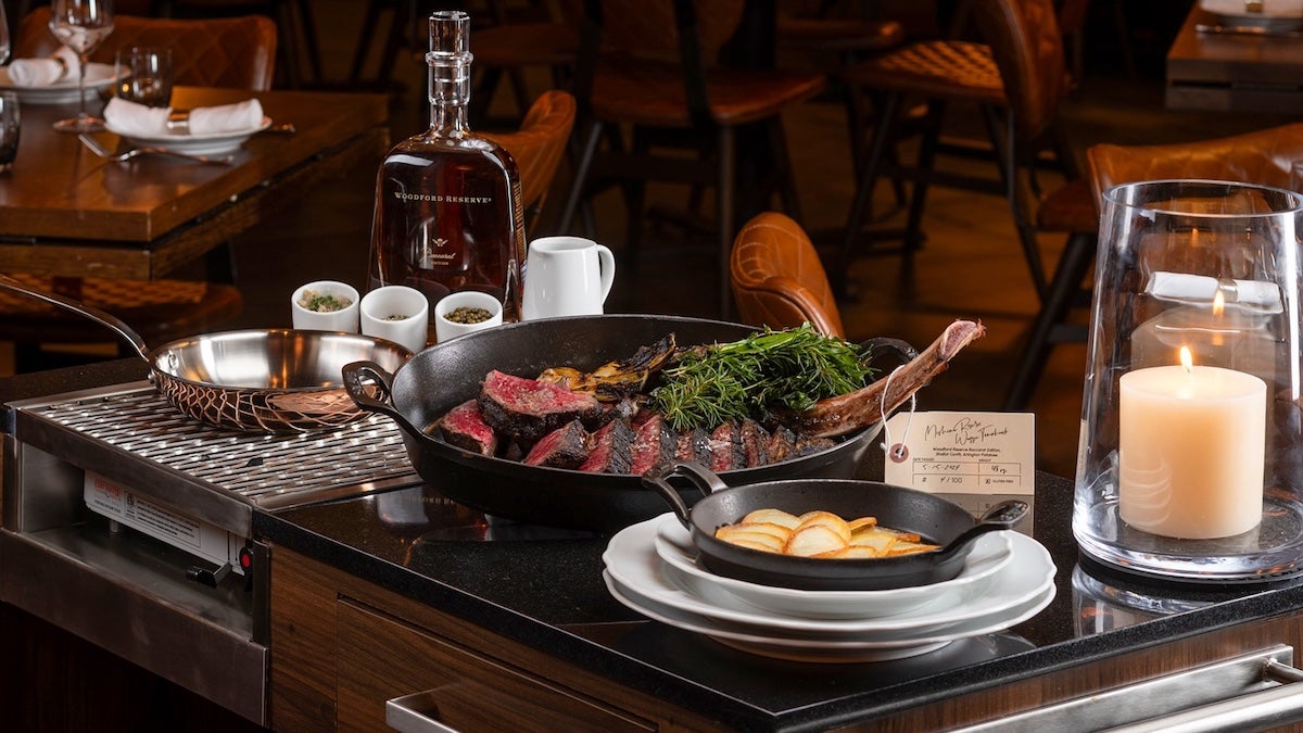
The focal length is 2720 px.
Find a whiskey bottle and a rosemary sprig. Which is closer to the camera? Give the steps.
Whiskey bottle: pixel (448, 193), depth ≈ 231.3 cm
Rosemary sprig: pixel (757, 376), depth ≈ 197.6 cm
Compare the depths: 197.6 < 231.3
Answer: rosemary sprig
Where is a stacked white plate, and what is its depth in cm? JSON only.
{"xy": [825, 616], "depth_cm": 161.2}
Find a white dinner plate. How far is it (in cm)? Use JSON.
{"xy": [731, 610], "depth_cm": 162.3}
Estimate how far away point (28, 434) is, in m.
2.12
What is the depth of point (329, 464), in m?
2.01
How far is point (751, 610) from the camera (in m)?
1.63
